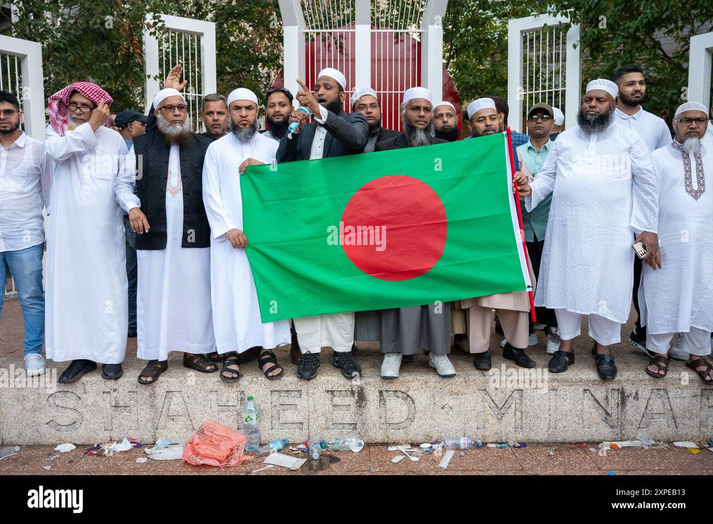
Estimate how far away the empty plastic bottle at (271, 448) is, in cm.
383.6
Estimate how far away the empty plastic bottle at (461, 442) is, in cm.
385.4
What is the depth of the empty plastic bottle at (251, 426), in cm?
384.2
